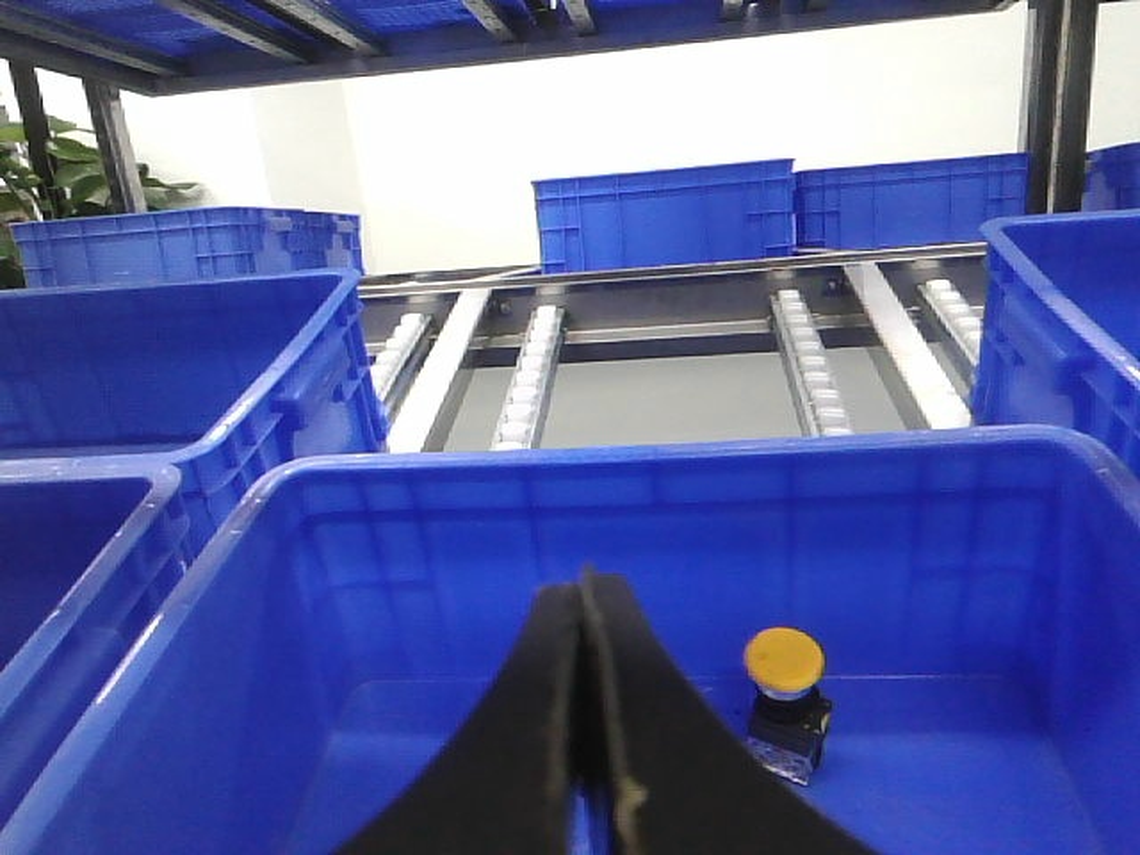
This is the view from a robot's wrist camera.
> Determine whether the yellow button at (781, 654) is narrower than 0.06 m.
yes
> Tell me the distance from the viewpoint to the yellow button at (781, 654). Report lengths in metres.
about 0.429 m
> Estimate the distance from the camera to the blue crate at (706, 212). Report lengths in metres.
about 1.388 m
